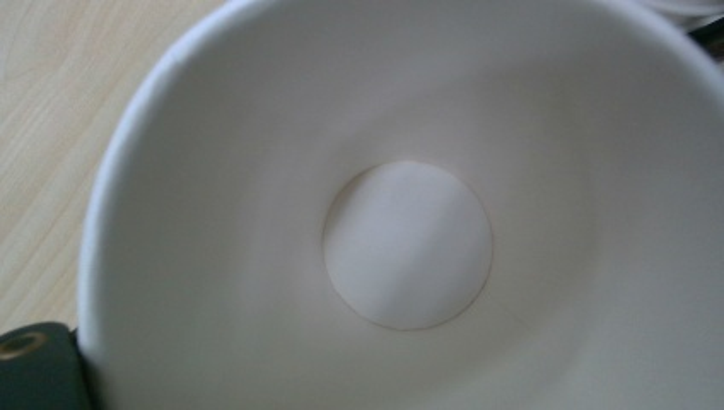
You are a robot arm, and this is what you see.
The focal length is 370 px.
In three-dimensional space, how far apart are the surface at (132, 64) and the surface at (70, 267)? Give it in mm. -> 84 mm
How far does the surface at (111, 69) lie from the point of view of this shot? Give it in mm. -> 144 mm
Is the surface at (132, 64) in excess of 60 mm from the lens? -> yes
